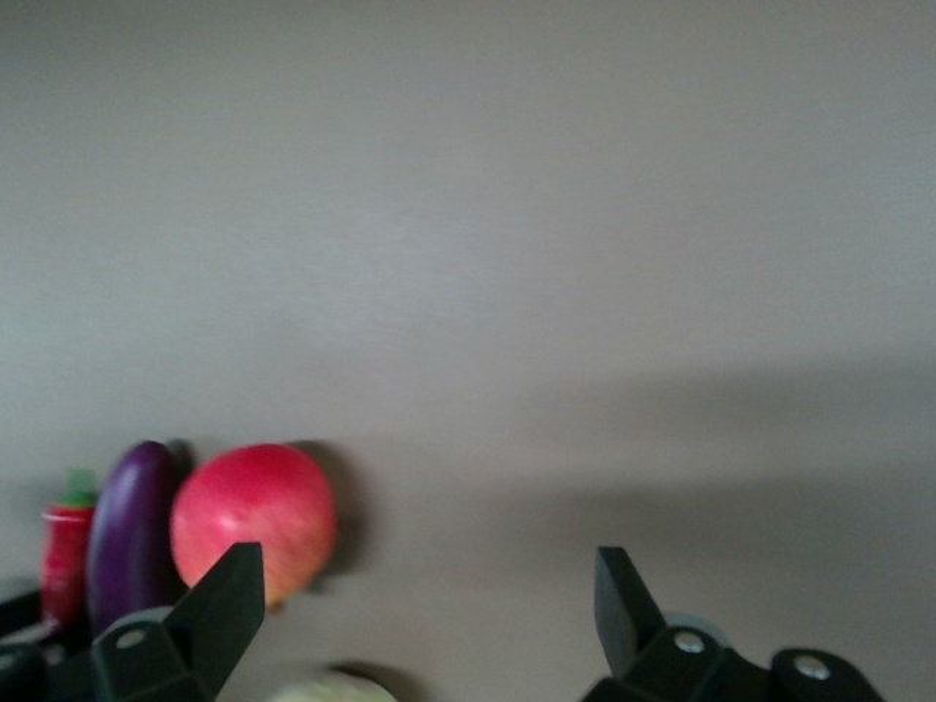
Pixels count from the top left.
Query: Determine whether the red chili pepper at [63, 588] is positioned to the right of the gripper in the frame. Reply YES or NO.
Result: NO.
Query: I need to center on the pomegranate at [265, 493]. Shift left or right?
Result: The pomegranate at [265, 493]? left.
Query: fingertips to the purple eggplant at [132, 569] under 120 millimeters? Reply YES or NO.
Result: NO.
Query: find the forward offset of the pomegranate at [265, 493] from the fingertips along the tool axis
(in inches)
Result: Close to 3.6 inches.
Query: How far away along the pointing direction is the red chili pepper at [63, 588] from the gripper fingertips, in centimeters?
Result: That'd be 14.3 centimeters.
